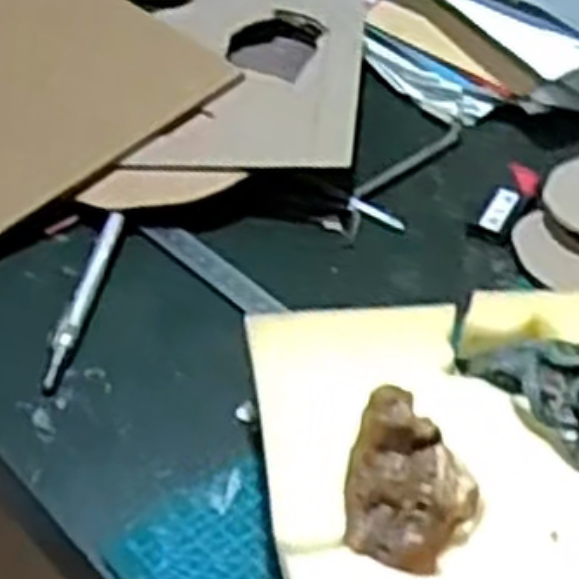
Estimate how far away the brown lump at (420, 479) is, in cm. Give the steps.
Edge pixels: (407, 391), (407, 573)
True size across the view ≈ 6.0 cm
Size in pixels = 573 - 391 = 182 px
Focal length ≈ 1190 px
Distance from the camera = focal length × true size / size in pixels = 1190 × 6.0 / 182 = 39.2 cm
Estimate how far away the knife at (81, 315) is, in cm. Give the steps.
Edge pixels: (121, 212), (41, 392)
True size across the view ≈ 8.6 cm
Size in pixels = √((121 - 41)² + (392 - 212)²) = 197 px
Distance from the camera = focal length × true size / size in pixels = 1190 × 8.6 / 197 = 51.9 cm
